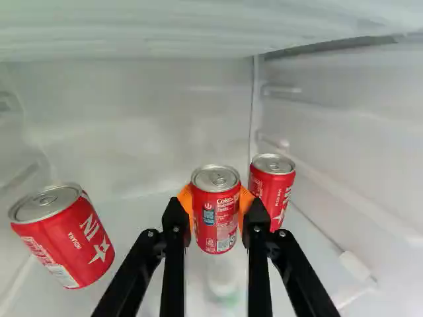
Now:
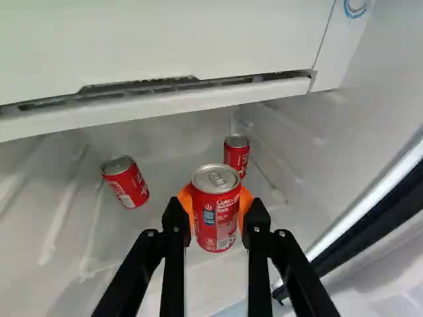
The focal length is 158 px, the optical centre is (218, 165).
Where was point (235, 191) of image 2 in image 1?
moved
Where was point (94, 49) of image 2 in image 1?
out of view
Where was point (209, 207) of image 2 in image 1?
moved
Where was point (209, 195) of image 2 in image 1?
moved
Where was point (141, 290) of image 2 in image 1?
on the gripper
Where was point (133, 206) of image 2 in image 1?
[75, 285]
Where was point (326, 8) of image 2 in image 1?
out of view
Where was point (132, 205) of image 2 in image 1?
[73, 283]
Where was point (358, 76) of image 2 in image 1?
out of view
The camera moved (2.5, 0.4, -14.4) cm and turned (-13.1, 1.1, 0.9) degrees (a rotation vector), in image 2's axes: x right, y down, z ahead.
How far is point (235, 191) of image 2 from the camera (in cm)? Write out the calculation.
Same point in image 1: it moved, so can't triangulate
Depth by eye ≈ 15.6 cm
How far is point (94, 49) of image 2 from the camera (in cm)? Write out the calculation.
Same point in image 1: out of view, so can't triangulate
Depth by eye ≈ 9.5 cm
